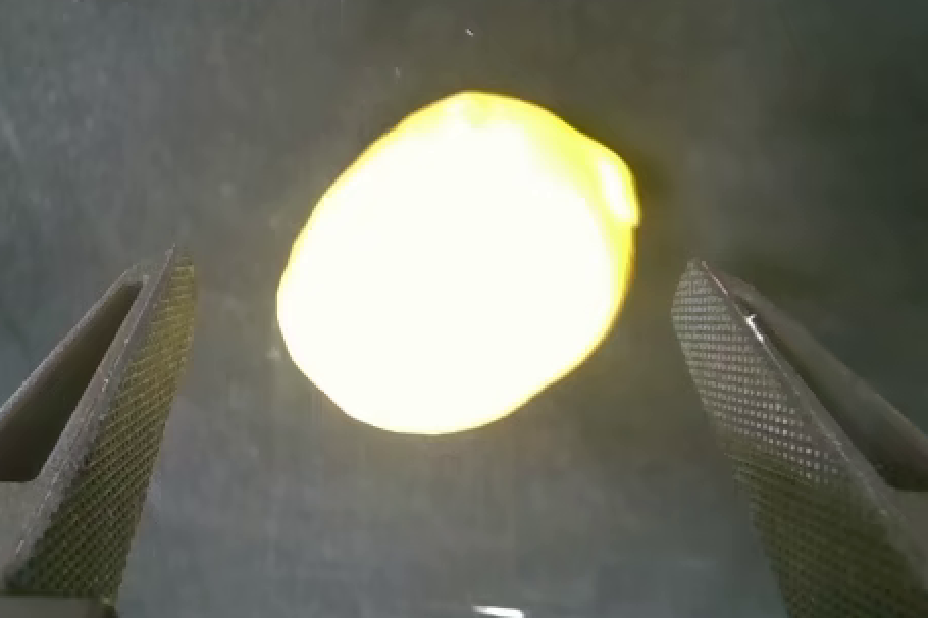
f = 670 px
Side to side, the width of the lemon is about 7.5 centimeters.
